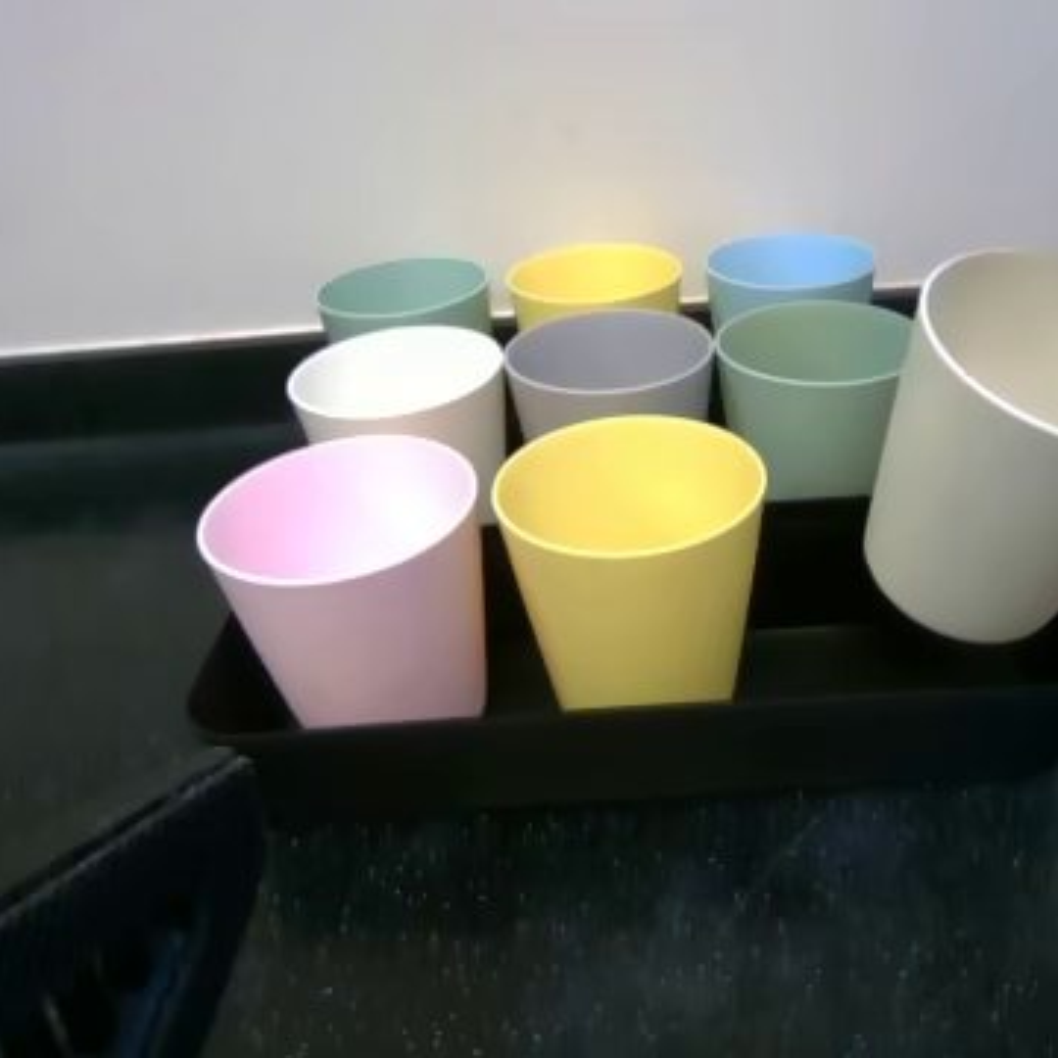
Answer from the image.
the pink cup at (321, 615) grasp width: 6 centimeters
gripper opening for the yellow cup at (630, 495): 6 centimeters
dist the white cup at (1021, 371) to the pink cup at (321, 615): 19 centimeters
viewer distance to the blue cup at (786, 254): 43 centimeters
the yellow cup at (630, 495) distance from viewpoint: 29 centimeters
